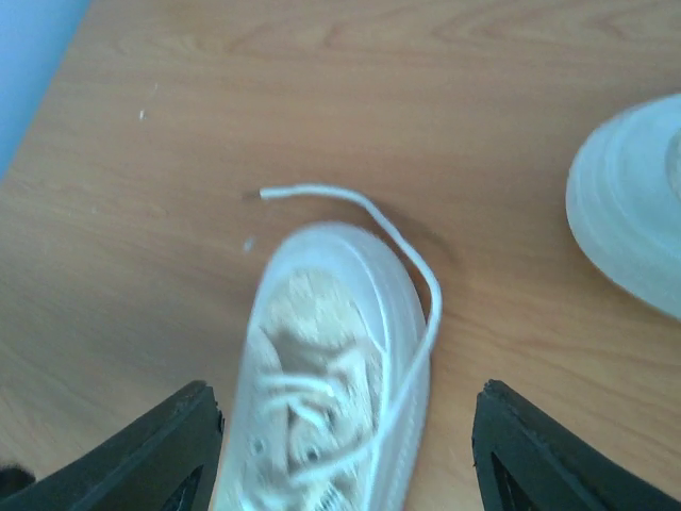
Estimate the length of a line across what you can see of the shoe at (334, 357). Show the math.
Actual span ≈ 9.7 cm
Edges: (246, 344), (429, 372)
Span in the image = sqrt((429 - 246)^2 + (372 - 344)^2) = 185 px
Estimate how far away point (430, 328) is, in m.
0.216
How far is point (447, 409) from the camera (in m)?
0.217
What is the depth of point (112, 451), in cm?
6.0
